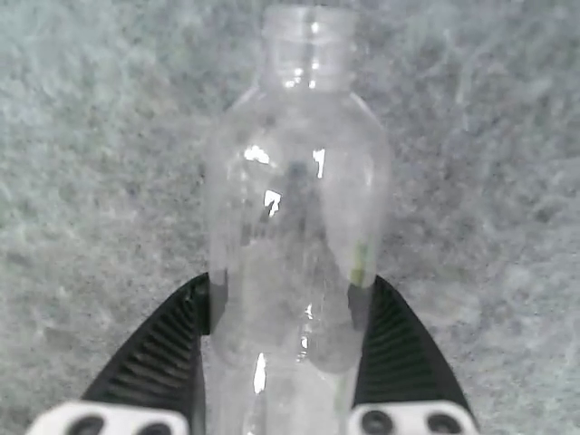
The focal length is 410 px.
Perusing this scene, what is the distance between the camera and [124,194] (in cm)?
12.2

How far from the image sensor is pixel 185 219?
0.125 metres

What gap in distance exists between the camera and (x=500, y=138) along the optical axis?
0.116m

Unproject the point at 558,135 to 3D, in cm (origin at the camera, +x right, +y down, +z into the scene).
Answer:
(7.3, -2.3, 11.5)

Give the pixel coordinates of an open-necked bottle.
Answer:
(298, 181)

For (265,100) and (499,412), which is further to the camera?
(499,412)

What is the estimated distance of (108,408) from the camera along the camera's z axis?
75mm

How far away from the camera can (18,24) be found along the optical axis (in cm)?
10.5

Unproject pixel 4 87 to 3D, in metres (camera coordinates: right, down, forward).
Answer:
(-0.080, -0.036, 0.111)

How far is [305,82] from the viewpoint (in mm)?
102

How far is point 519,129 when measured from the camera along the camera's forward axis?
0.115 meters

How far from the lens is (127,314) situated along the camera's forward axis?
0.455 ft

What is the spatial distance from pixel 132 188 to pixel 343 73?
69 millimetres

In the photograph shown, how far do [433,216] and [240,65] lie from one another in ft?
0.234

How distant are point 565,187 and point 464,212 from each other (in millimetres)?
30

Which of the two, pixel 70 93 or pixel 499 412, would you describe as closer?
pixel 70 93
